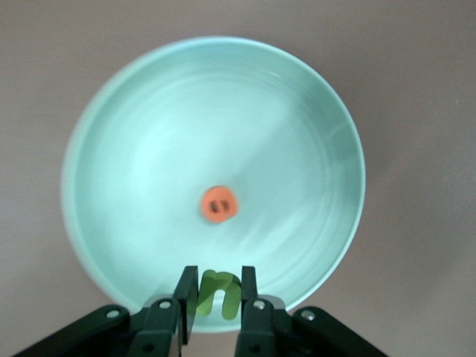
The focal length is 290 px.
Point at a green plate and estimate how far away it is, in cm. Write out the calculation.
Location: (119, 171)
Edges: (61, 176), (365, 171)
Span in the image = √((365 - 61)² + (176 - 171)²) = 304 px
Actual span ≈ 21.3 cm
Depth = focal length · actual span / span in the image = 290 · 21.3 / 304 = 20.3 cm
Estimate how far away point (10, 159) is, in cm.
18.6
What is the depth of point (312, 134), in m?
0.211
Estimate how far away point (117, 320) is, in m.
0.106
